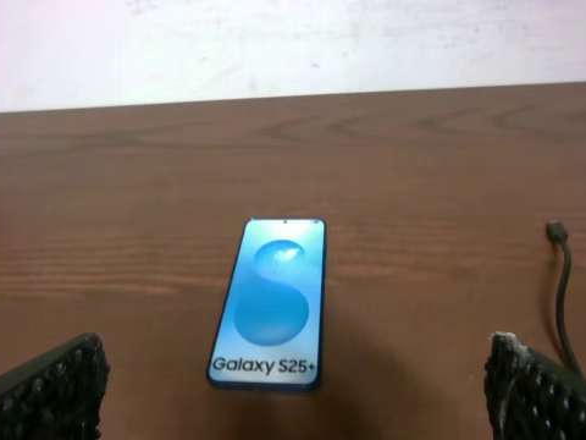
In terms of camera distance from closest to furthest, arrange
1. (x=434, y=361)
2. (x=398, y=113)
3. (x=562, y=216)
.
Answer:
1. (x=434, y=361)
2. (x=562, y=216)
3. (x=398, y=113)

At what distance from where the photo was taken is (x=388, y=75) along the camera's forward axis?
56.5 centimetres

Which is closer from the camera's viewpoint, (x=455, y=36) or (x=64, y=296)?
(x=64, y=296)

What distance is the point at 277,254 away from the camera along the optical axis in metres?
0.34

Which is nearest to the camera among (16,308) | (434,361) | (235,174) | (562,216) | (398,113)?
(434,361)

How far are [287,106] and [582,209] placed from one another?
0.37 m

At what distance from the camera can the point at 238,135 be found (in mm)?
509

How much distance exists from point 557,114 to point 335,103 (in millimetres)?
291

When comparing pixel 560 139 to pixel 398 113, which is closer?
pixel 560 139

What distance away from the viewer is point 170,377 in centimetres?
27.2

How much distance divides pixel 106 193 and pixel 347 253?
271mm

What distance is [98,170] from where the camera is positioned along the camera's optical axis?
0.47m

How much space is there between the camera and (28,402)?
0.233 feet

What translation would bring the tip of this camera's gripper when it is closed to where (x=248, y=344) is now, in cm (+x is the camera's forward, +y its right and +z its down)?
(18.2, -3.2, 5.3)

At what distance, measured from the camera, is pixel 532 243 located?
0.34m

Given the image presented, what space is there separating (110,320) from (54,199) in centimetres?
19.5

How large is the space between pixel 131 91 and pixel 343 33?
1.025 feet

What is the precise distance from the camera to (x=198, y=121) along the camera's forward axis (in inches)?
21.42

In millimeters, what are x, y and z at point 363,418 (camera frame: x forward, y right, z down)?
(242, 43, 122)

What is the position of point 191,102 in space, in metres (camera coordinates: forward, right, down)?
(0.588, -0.150, -0.174)

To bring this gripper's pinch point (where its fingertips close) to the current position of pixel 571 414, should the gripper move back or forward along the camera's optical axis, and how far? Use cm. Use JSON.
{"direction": "back", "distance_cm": 2.6}

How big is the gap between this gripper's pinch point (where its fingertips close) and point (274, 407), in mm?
178

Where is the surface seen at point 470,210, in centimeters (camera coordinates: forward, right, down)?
(37.6, 17.1, -0.9)

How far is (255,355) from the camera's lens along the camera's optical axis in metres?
0.27

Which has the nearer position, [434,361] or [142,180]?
[434,361]

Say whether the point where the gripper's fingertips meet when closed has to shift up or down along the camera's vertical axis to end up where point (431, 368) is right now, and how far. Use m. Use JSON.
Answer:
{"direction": "down", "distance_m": 0.066}

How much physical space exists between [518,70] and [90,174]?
592mm
